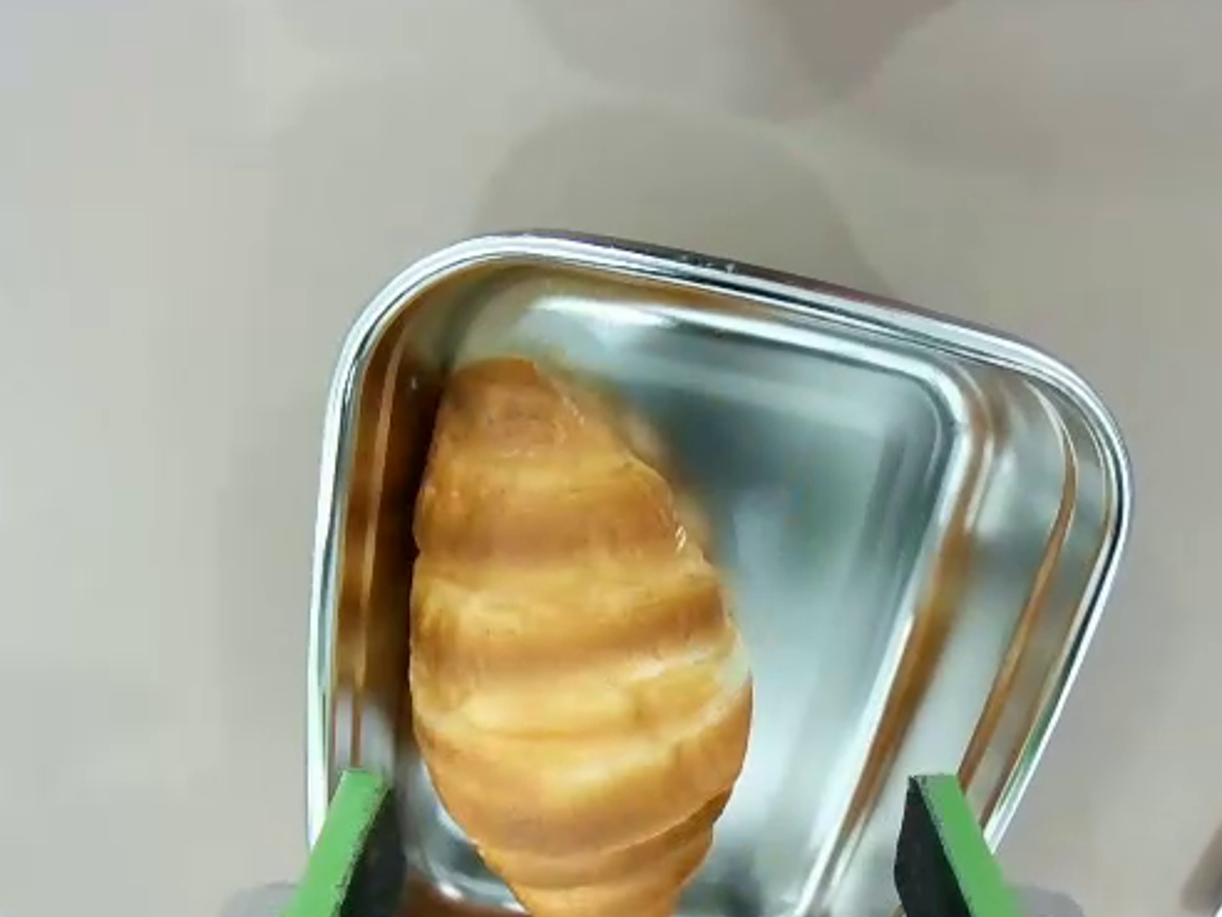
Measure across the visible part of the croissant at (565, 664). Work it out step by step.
Actual size ≈ 6.6 cm
Edges: (411, 664), (746, 664)
Apparent size = 746 − 411 = 335 px
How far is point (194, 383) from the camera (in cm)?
18.1
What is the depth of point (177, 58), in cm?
15.5
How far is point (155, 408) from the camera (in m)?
0.183
